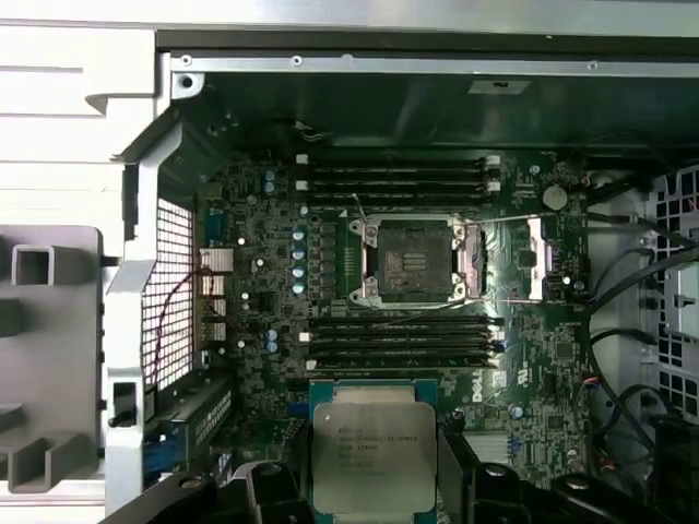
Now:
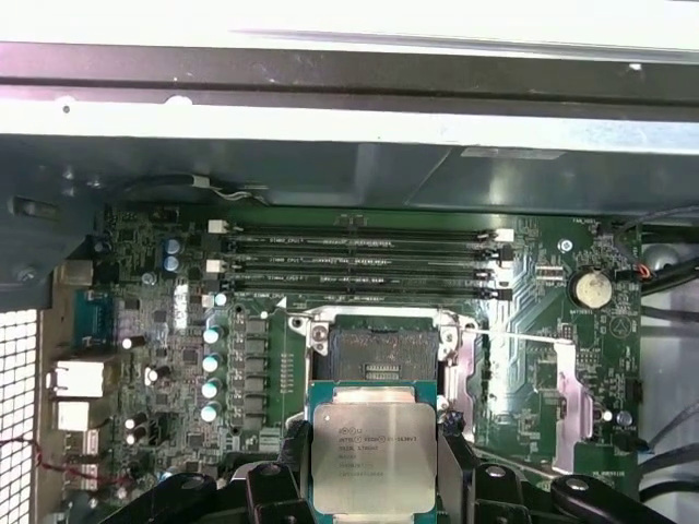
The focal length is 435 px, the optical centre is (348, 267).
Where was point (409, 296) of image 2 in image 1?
[430, 206]
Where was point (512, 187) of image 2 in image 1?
[498, 124]
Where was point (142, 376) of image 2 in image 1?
[249, 266]
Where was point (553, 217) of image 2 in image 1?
[526, 151]
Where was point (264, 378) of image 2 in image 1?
[334, 265]
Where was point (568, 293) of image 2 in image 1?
[538, 202]
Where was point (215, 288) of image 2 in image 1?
[302, 201]
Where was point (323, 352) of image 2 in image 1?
[374, 245]
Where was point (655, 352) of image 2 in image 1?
[600, 243]
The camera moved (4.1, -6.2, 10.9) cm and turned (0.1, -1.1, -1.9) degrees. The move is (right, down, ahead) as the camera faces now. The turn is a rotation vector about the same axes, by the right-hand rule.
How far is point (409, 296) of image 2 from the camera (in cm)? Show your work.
Same point in image 1: (430, 206)
Lens distortion: small
With the camera's turn undone = (430, 206) rotated by (-0.1, 1.1, 1.9) degrees = (441, 209)
Shift in y = 209 − 296 = -87 px
Pixels from centre = 209 − 267 = -58 px
Depth = (focal length × move down − pixels from centre × move ahead) / shift = (435 × (-6.2) − (-58) × 10.9) / (-87) = (-2697 − (-632.2)) / (-87) = -2064.8 / (-87) = 23.7 cm
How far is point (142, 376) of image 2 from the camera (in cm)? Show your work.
Same point in image 1: (249, 266)
Lens distortion: small
With the camera's turn undone = (249, 266) rotated by (-0.1, 1.1, 1.9) degrees = (258, 264)
Shift in x = 258 − 142 = 116 px
Pixels from centre = 258 − 348 = -90 px
Depth = (focal length × move right − pixels from centre × move ahead) / shift = (435 × 4.1 − (-90) × 10.9) / 116 = (1783.5 − (-981)) / 116 = 2764.5 / 116 = 23.8 cm
